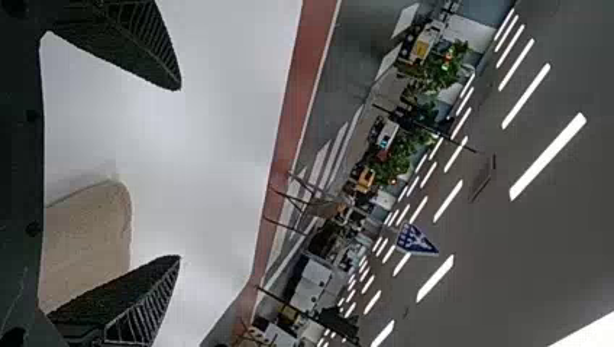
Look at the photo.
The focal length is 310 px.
Measured from the camera, the spot at pixel (186, 156) is 1.4ft away.
The straight-line distance between the spot at pixel (383, 326) and the spot at pixel (275, 107) is 23.6ft.
Measured in 3D, the distance from the spot at pixel (186, 156) to the spot at pixel (390, 214) is 33.5ft.
Looking through the camera, the spot at pixel (526, 94) is about 17.6ft away.
The spot at pixel (390, 214) appears at a camera distance of 33.3ft.
The distance from the camera to the spot at pixel (530, 57) minus the distance to the spot at pixel (275, 107) comes out to 18.5ft.
By my estimate, the spot at pixel (330, 130) is 16.2ft from the camera.
In camera coordinates, the spot at pixel (383, 326) has a depth of 22.0ft.
